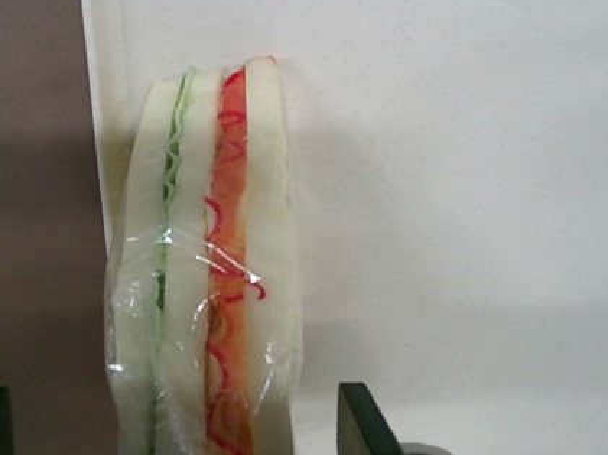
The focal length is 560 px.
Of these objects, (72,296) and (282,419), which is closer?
(282,419)

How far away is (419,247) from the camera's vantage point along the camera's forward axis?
222 mm

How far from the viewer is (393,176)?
0.701ft

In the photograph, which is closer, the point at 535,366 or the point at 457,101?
the point at 457,101

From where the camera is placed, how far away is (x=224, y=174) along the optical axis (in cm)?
17.1

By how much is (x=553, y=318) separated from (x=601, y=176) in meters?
0.058

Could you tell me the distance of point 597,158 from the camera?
212mm

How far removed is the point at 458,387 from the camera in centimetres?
24.1

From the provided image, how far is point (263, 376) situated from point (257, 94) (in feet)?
0.314

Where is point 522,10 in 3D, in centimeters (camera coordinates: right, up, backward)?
(7.4, 7.4, -19.6)

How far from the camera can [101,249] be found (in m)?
0.224

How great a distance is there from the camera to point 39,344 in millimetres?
237

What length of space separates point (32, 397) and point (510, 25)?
9.79 inches

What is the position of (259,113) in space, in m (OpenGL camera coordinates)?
(-0.015, 0.039, -0.188)

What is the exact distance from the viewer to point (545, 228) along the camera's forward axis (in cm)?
22.0

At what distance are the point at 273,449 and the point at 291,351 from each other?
2.6 cm

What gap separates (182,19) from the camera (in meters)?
0.195

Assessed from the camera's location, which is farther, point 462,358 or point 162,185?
point 462,358

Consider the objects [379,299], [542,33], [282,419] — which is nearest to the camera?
[282,419]

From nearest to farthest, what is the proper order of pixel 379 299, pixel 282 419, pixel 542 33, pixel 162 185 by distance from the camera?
pixel 282 419, pixel 162 185, pixel 542 33, pixel 379 299

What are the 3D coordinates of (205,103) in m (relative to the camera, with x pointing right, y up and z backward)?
(-0.034, 0.043, -0.191)

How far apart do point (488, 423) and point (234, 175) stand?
0.158 meters

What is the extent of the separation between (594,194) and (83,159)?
0.193m
